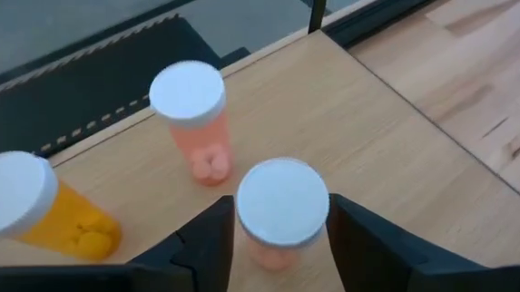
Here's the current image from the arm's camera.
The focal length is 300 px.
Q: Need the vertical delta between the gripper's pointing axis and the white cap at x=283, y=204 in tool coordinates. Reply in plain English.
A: Shift 1.5 cm up to line up.
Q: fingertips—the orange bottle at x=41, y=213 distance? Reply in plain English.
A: My estimate: 7.7 cm.
